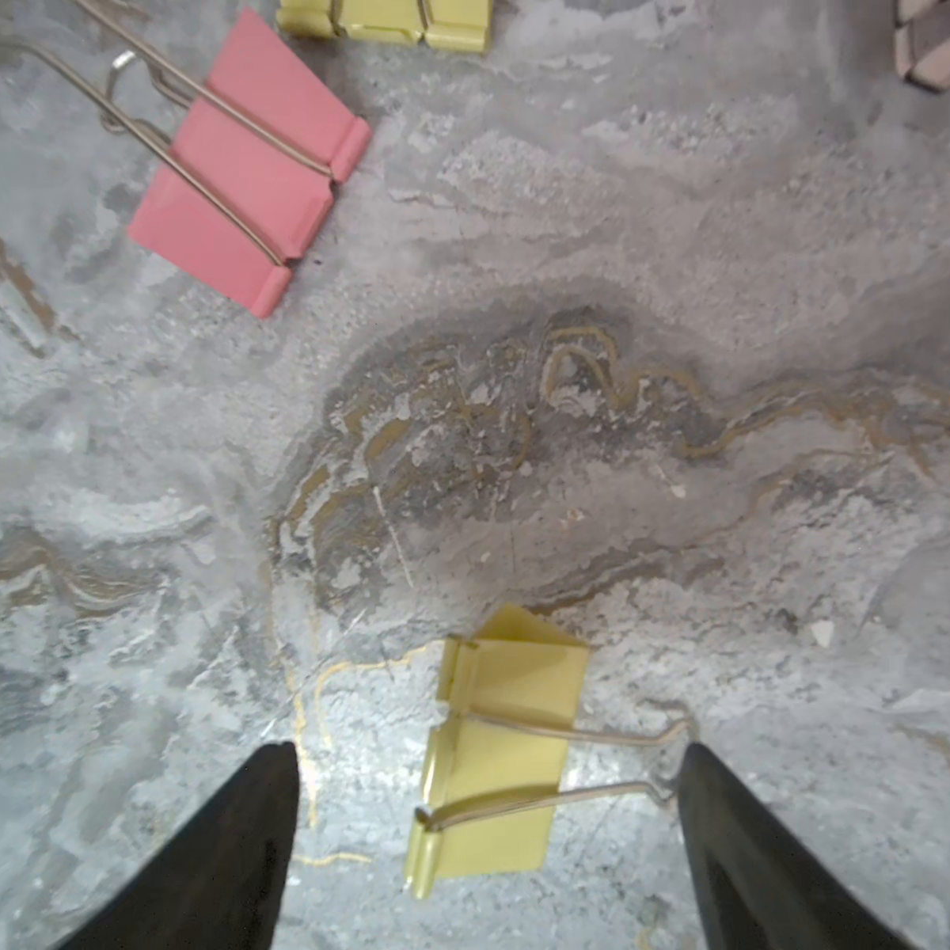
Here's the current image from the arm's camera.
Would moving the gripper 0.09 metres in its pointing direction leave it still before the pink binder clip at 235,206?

No.

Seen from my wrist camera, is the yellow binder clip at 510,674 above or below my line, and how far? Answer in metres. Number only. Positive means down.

-0.002

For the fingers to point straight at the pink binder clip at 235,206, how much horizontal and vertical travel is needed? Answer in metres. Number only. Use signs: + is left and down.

+0.058, -0.084

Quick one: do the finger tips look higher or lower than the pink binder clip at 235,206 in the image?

Lower.

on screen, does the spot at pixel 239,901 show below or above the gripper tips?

Below.

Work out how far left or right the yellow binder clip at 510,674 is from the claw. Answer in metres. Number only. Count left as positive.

-0.004

